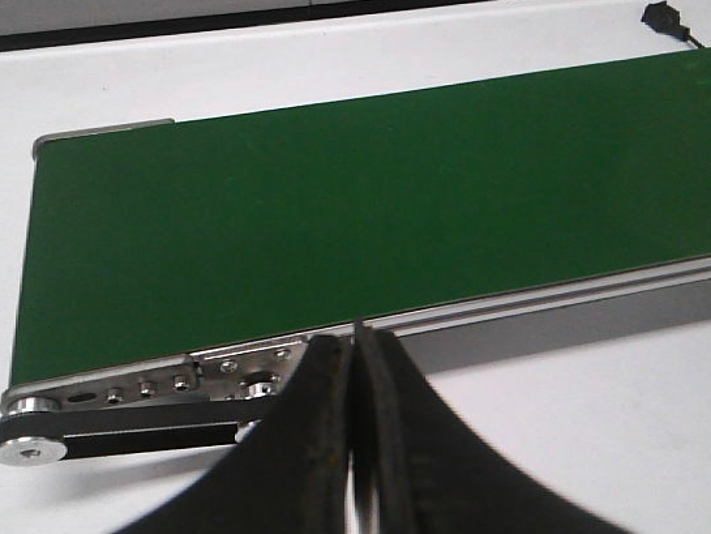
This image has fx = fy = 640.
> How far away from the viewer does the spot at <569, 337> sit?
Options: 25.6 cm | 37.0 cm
37.0 cm
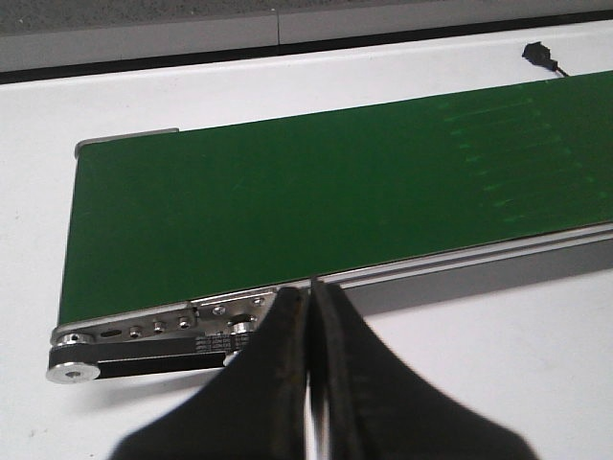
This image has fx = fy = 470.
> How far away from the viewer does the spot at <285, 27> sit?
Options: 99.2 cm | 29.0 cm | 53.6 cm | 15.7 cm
53.6 cm
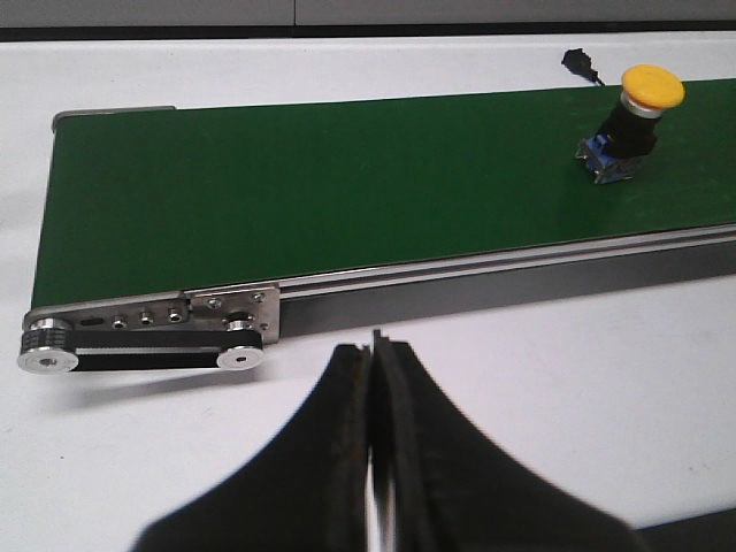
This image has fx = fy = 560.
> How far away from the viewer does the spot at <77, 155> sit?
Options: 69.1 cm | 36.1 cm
36.1 cm
